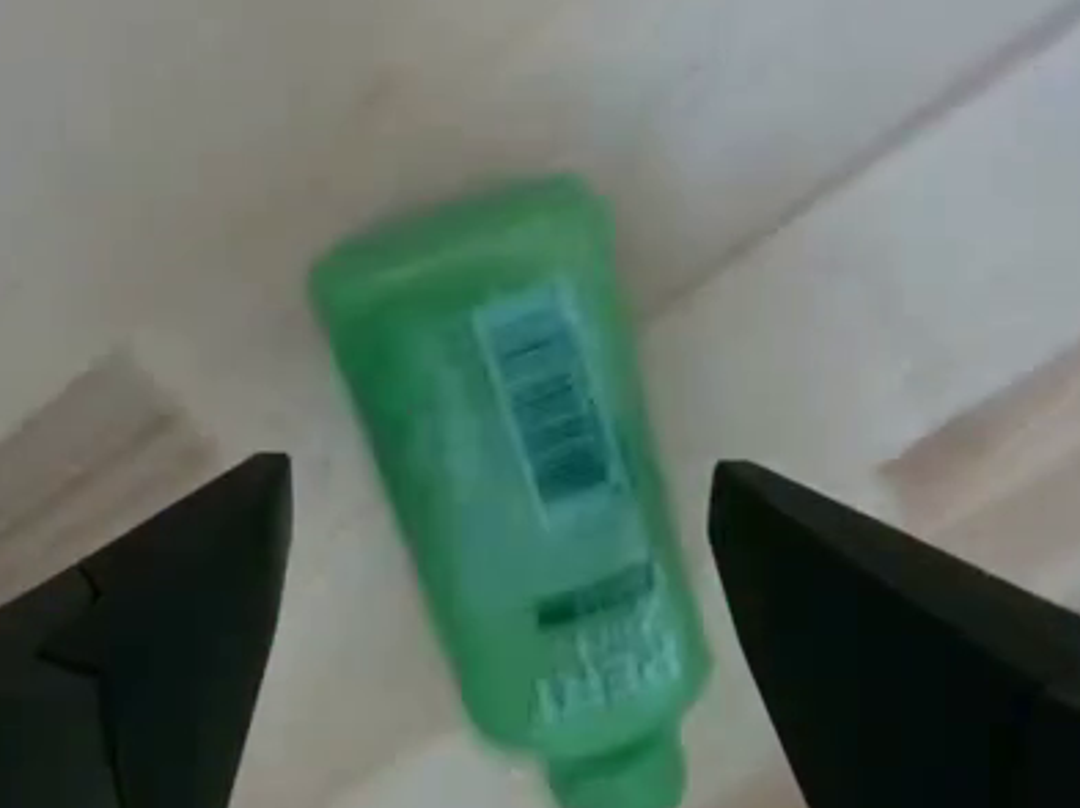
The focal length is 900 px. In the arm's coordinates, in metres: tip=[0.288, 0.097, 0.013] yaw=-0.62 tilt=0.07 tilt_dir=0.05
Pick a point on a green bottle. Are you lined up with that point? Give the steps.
Green bottle: at (468, 309)
Where the gripper would land: (508, 494)
Offset right in the picture ≈ -0.005 m
Offset up in the picture ≈ 0.023 m
Picture right, in the arm's axes = (cos(yaw), sin(yaw)) = (cos(-0.62), sin(-0.62)) = (0.814, -0.581)
Picture up, in the arm's axes = (-sin(yaw), cos(yaw)) = (0.581, 0.814)
Move = offset right * picture right + offset up * picture up = -0.005 * (0.814, -0.581) + 0.023 * (0.581, 0.814) = (0.009, 0.022) m
Goal = tip + move = (0.288, 0.097) + (0.009, 0.022) = (0.297, 0.119) m
Distance to move = sqrt(0.009^2 + 0.022^2) = 0.024 m
Lined up (within 0.02 m)? 0.024 >= 0.02, so no
